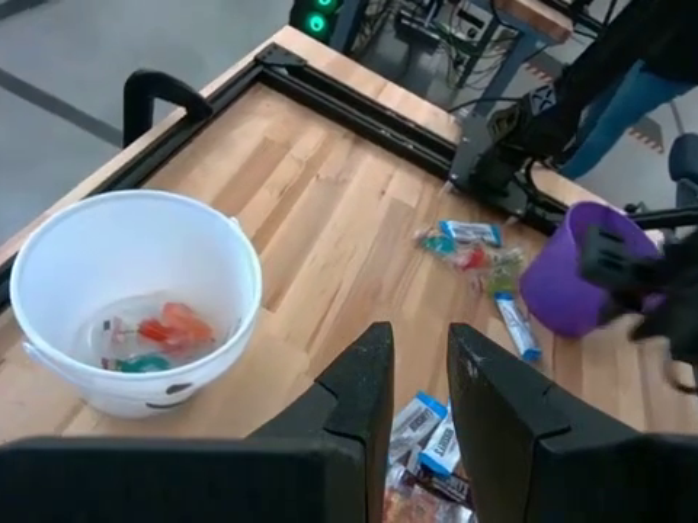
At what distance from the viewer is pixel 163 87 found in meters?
0.554

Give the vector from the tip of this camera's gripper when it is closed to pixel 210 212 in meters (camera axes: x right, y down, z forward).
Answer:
(-0.122, -0.057, 0.254)

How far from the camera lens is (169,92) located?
55.6 centimetres

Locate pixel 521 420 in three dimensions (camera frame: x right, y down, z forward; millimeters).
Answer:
(23, 22, 62)

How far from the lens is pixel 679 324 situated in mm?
342

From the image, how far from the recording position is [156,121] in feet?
1.940

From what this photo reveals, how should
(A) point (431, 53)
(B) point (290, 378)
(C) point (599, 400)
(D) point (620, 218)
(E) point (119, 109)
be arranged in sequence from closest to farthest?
1. (B) point (290, 378)
2. (C) point (599, 400)
3. (D) point (620, 218)
4. (E) point (119, 109)
5. (A) point (431, 53)

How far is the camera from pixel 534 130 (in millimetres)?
584

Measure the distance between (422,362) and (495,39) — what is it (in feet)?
8.755

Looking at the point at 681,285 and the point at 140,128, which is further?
the point at 140,128

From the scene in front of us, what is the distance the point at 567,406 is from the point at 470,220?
24.02 inches

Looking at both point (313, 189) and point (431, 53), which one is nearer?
point (313, 189)

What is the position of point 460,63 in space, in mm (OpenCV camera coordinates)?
(659, -1171, 2738)

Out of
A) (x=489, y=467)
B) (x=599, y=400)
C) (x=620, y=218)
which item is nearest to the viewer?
(x=489, y=467)

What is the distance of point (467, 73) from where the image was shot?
106.32 inches

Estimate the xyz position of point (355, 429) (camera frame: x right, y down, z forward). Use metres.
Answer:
(0.001, 0.022, 0.060)

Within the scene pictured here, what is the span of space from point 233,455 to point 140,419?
383 millimetres

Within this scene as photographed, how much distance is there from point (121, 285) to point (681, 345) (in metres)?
0.442

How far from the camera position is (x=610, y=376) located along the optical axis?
0.560 meters

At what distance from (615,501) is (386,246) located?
52.9cm

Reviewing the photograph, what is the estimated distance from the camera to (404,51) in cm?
267.3

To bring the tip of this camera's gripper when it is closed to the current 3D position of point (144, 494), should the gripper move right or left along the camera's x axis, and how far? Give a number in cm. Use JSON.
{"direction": "left", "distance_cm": 3.3}

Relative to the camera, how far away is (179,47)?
2170 millimetres

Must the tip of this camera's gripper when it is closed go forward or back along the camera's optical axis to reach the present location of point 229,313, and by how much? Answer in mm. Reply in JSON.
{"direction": "forward", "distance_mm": 280}

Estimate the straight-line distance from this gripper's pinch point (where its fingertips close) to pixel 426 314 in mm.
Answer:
424

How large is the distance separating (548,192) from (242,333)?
2.055 ft

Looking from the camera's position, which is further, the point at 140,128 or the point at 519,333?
the point at 140,128
